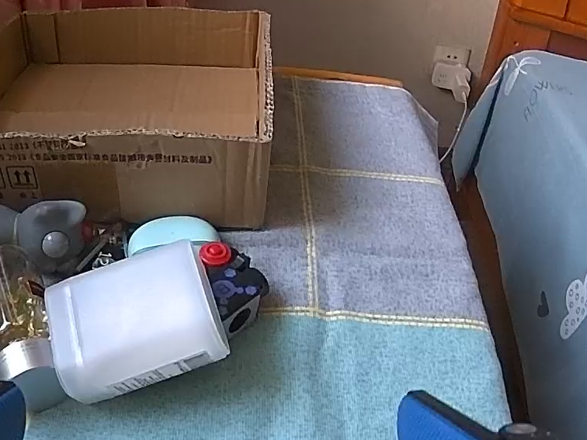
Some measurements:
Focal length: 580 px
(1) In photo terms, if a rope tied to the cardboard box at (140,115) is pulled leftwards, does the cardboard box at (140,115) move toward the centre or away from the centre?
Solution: away from the centre
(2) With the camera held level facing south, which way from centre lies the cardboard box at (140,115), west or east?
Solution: east
